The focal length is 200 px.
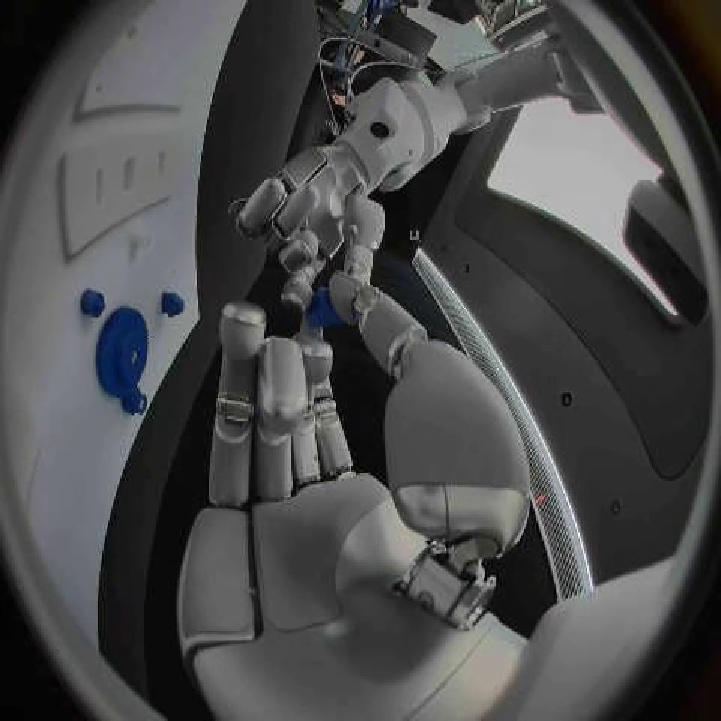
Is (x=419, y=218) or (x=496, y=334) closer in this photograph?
(x=496, y=334)

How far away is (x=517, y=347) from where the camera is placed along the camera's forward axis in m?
1.209

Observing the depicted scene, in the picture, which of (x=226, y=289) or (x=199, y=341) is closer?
(x=199, y=341)

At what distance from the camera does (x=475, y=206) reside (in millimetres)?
1599

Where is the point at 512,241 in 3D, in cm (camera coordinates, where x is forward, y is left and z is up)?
(121.9, -126.8, 76.5)

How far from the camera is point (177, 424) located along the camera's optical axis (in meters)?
0.239

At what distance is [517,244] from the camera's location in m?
1.182

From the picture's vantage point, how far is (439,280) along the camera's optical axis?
2.161 metres

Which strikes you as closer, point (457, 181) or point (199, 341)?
point (199, 341)

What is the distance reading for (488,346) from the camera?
1451 mm

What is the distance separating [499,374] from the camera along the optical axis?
4.243ft

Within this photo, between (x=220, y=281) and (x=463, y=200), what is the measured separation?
7.887ft

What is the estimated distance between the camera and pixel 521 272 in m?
1.158

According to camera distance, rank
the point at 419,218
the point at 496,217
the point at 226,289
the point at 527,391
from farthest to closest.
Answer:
the point at 419,218 → the point at 496,217 → the point at 527,391 → the point at 226,289

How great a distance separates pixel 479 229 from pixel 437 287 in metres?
0.740

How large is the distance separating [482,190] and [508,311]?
1058 millimetres

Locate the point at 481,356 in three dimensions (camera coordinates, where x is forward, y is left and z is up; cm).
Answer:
(152.6, -108.1, 2.4)

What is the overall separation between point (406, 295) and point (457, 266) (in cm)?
64.3

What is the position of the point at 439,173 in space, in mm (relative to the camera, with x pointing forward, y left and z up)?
(1892, -1008, 1781)

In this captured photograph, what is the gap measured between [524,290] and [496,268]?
0.344m

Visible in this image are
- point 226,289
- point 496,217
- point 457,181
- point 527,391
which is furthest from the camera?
point 457,181

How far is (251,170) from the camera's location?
280mm

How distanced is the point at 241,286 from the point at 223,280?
0.132 metres
